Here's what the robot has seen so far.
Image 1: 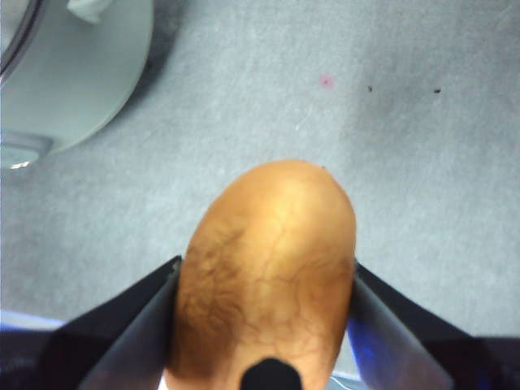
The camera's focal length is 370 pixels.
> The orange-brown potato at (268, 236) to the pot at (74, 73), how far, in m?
0.220 m
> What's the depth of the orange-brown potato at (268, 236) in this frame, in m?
0.093 m
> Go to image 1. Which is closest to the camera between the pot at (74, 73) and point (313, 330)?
point (313, 330)
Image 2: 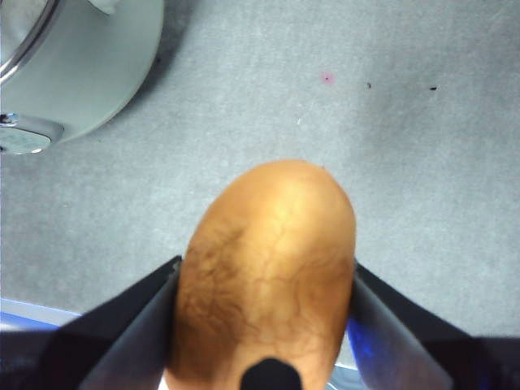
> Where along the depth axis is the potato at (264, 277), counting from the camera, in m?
0.089 m
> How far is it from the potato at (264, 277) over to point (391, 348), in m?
0.036 m
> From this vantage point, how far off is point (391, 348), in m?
0.091 m
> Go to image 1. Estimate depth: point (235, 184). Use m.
0.112 m
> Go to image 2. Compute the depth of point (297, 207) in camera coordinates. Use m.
0.097 m
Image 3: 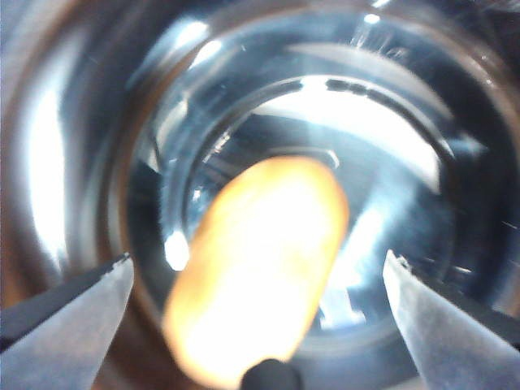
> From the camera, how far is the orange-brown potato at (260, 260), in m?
0.118 m
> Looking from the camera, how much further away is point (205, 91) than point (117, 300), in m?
0.087 m
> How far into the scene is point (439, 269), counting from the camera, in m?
0.191 m
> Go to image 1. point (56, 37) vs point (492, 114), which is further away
point (492, 114)
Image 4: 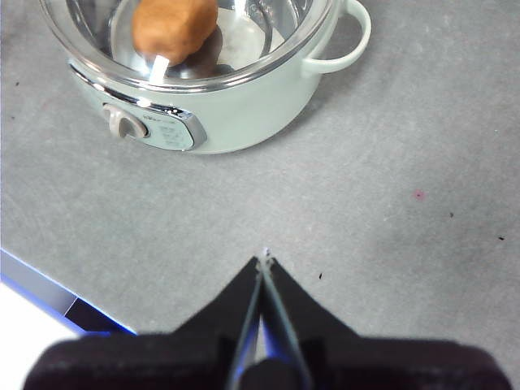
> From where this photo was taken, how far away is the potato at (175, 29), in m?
0.309 m
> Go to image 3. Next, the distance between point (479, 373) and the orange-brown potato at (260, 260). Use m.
0.069 m
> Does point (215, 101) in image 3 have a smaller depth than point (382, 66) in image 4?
yes
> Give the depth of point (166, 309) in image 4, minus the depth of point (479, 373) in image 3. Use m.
0.290 m
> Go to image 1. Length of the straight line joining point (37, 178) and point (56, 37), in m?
0.189 m
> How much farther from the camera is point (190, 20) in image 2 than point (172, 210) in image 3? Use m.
0.154 m
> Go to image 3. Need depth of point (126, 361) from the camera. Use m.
0.081 m
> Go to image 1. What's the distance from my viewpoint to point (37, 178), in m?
0.359 m
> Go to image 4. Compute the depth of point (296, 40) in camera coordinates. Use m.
0.274 m
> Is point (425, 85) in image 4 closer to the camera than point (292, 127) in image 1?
no
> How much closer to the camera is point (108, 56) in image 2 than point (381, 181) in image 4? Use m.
0.113 m
